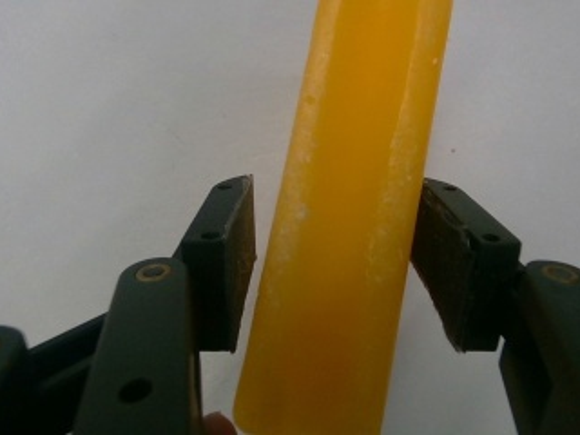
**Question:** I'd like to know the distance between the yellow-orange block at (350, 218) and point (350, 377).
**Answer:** roughly 1.2 in

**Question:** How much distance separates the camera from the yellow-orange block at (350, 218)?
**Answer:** roughly 3.0 in

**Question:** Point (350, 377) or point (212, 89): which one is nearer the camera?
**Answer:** point (350, 377)

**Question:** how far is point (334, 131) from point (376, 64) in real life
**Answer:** roughly 0.6 in

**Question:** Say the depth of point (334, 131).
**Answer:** roughly 3.1 in

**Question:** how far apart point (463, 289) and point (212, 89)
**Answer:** roughly 4.8 in

